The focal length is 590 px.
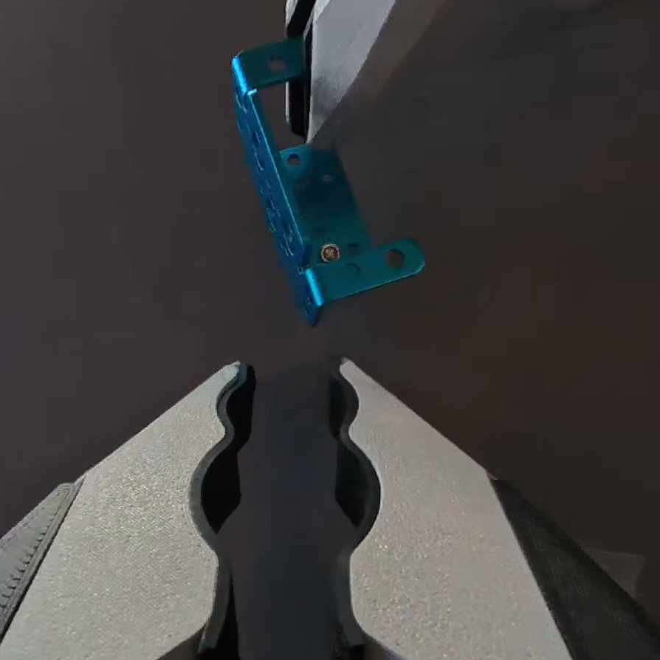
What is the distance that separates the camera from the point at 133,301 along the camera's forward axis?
17.4 cm

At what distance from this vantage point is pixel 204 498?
0.302ft

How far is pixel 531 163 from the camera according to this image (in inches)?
6.87

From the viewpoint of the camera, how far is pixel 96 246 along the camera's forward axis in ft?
0.595

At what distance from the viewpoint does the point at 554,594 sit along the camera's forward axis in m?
0.073

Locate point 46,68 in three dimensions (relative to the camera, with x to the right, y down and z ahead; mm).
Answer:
(-95, -84, 207)

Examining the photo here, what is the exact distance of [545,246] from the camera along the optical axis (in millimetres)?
165

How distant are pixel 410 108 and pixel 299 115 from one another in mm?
48

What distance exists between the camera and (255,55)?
0.456 ft

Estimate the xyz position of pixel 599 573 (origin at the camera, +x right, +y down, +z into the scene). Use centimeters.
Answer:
(3.6, 3.3, 7.7)

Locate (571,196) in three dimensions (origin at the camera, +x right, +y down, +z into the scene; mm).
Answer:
(63, -33, 170)

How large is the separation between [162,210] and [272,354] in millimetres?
58

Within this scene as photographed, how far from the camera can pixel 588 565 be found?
0.257 ft

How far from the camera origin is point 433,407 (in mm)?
153
